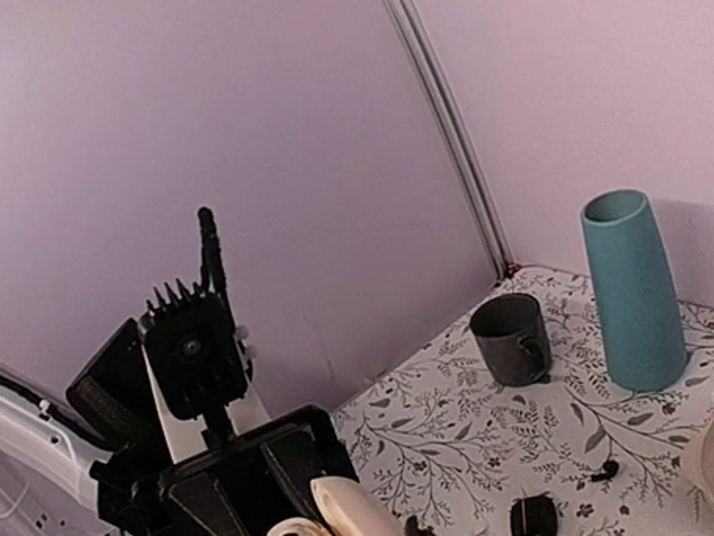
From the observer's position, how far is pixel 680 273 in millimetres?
603

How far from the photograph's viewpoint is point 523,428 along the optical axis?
0.573 meters

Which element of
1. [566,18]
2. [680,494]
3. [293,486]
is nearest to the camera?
[293,486]

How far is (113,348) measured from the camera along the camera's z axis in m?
0.279

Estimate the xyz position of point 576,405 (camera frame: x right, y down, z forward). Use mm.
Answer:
(253, 156, 565)

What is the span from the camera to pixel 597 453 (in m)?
0.492

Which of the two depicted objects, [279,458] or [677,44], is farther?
[677,44]

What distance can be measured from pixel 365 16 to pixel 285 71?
0.525 ft

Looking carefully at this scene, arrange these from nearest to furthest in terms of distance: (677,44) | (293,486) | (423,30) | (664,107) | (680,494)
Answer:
(293,486), (680,494), (677,44), (664,107), (423,30)

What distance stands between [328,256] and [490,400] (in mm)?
315

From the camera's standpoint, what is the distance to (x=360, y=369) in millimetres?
848

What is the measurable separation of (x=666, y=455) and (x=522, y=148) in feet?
1.548

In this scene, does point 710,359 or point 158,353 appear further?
point 710,359

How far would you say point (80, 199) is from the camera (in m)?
0.612

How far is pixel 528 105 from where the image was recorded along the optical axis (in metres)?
0.689

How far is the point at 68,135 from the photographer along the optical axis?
59.1cm

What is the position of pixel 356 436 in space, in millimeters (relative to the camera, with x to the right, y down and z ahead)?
(-1, 225, 691)

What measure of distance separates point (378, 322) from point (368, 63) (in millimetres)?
403

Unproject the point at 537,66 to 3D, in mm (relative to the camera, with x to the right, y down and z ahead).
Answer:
(234, -260, 632)

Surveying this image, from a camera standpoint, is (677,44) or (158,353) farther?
(677,44)

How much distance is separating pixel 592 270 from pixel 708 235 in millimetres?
184

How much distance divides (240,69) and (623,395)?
633mm

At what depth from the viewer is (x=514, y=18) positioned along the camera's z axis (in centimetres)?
61.6
